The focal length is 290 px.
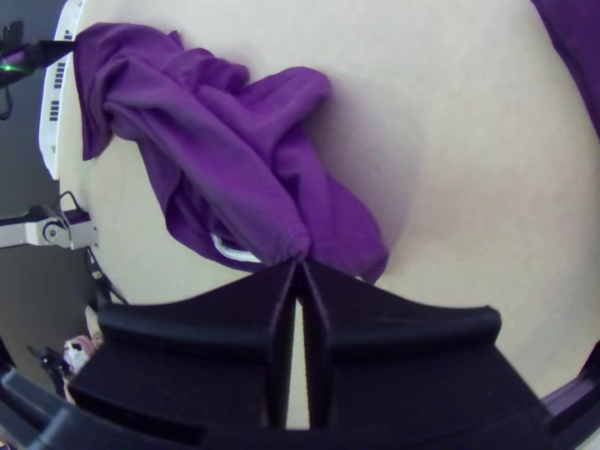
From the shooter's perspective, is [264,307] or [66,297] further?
[66,297]

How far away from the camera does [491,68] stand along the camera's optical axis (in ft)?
0.46

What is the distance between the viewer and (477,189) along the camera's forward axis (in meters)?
0.17

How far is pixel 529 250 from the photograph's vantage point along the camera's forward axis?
156mm

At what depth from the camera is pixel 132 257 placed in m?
0.41

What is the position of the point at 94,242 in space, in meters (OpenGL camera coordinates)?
(-0.426, -0.049, -0.485)

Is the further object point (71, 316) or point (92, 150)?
point (71, 316)

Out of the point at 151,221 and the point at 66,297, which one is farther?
the point at 66,297

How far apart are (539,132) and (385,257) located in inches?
5.66

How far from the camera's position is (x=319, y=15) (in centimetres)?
18.5

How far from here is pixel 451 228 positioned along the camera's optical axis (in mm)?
183

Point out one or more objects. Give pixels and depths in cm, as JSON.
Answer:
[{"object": "t-shirt", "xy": [234, 151], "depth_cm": 17.5}]

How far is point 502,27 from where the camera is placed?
4.92 inches

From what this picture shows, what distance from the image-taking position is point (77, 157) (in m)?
0.47

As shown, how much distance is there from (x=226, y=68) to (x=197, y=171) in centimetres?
9.7

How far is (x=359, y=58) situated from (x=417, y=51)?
4.4cm

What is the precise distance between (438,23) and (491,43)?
0.134 feet

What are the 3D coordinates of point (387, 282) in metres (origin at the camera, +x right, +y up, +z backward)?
(0.069, -0.047, -0.216)
